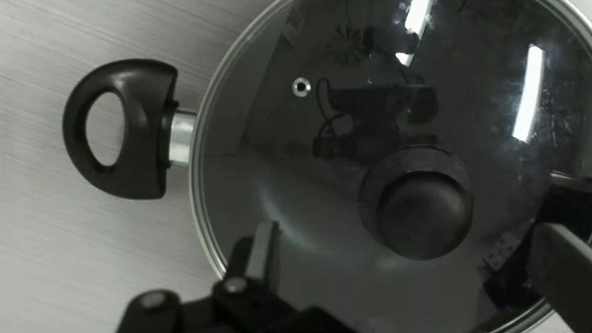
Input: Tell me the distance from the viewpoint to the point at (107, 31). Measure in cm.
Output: ~36.4cm
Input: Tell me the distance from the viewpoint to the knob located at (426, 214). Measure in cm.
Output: ~22.9cm
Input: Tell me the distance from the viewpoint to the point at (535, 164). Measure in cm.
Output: ~25.2cm
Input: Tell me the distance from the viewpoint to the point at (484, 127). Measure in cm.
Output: ~24.9cm
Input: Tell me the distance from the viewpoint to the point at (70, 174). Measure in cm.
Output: ~40.0cm
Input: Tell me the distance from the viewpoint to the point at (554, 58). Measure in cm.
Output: ~23.6cm
